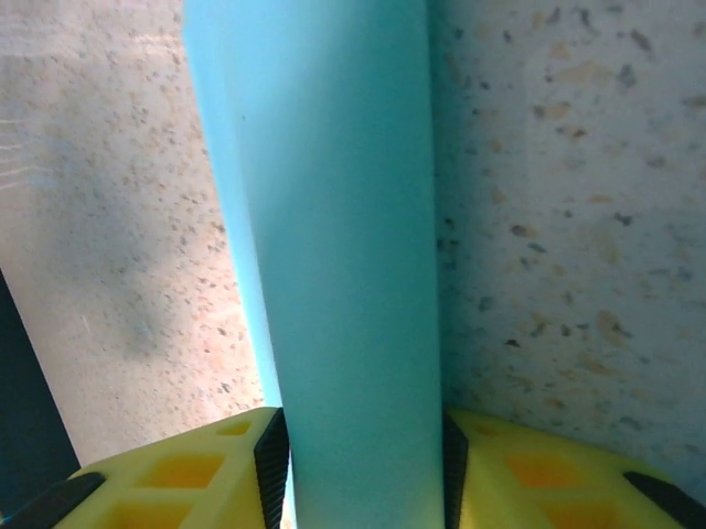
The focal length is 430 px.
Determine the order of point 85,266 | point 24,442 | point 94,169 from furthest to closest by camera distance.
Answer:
point 24,442, point 85,266, point 94,169

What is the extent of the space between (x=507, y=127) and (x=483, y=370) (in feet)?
0.145

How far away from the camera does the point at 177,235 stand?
15.7 cm

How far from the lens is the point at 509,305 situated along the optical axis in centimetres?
7.4

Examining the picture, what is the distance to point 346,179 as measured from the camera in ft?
0.206

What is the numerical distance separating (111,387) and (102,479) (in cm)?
28.3

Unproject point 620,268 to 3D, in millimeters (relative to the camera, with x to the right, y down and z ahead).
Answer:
(38, 0, 61)

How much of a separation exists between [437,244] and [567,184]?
25 millimetres

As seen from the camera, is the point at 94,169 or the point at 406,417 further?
the point at 94,169

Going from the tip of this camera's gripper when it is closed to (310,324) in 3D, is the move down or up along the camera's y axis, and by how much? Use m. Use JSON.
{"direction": "up", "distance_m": 0.025}

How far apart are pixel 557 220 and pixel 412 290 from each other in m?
0.024

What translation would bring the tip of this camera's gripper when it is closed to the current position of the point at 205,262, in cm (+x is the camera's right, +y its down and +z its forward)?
(-5.2, -3.7, 5.5)

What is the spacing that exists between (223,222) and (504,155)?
0.090 m

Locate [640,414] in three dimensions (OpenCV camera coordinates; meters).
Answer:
(0.043, 0.022, 0.065)

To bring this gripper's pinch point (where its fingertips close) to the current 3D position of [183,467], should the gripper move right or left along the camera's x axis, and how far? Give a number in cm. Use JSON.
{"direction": "left", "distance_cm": 2.9}

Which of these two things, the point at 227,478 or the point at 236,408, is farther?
the point at 236,408

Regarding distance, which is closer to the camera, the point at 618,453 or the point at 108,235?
the point at 618,453

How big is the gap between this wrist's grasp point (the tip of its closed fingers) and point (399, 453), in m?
0.017

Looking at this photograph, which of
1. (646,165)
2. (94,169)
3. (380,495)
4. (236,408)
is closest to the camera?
(646,165)

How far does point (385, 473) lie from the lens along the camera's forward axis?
0.257 ft

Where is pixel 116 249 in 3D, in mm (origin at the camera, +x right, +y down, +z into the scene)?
(-116, -9, 209)

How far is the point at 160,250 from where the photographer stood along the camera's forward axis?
172 mm

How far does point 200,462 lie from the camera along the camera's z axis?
0.228 feet

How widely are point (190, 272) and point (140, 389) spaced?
13.4cm

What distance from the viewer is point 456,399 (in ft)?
0.291

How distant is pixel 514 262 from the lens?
0.234 feet

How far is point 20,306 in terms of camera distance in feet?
1.738
